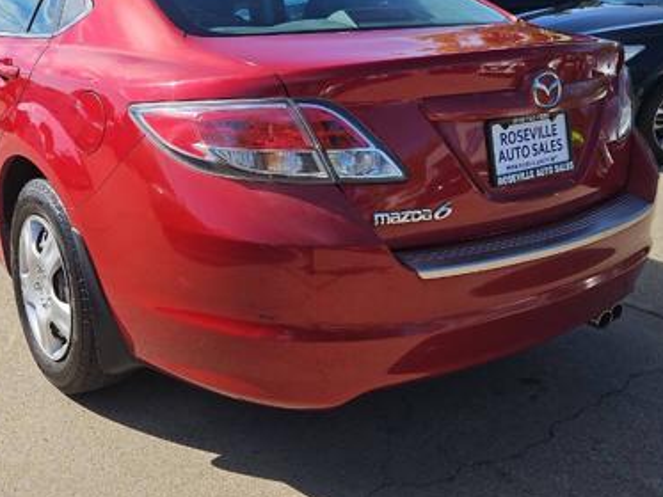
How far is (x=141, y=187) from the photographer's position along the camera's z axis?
2.18 meters

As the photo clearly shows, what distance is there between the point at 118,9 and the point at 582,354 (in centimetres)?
223

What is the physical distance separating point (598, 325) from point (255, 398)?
125 centimetres

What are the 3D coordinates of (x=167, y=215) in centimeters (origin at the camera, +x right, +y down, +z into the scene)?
(-42, -8, 212)

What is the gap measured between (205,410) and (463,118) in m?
1.40

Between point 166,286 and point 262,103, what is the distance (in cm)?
56

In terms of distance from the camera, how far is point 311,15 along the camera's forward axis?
283cm

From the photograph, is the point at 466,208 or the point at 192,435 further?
the point at 192,435

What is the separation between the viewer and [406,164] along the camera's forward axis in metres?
2.13

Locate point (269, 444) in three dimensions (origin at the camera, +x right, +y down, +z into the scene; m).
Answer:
(-0.21, 0.64, 2.76)

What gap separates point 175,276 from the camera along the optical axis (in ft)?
7.07

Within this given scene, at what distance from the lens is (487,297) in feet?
7.45

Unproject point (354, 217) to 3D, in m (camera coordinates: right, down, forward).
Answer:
(0.06, -0.08, 2.06)

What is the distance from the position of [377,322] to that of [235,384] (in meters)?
0.42

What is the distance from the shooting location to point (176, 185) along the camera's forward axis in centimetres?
209

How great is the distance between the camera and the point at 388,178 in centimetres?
210

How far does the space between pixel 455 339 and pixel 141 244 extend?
2.88 feet

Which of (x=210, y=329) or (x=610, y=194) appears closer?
(x=210, y=329)

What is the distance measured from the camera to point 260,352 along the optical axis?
2122 millimetres

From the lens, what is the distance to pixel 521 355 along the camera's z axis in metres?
3.37

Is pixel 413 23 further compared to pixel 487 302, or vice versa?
pixel 413 23
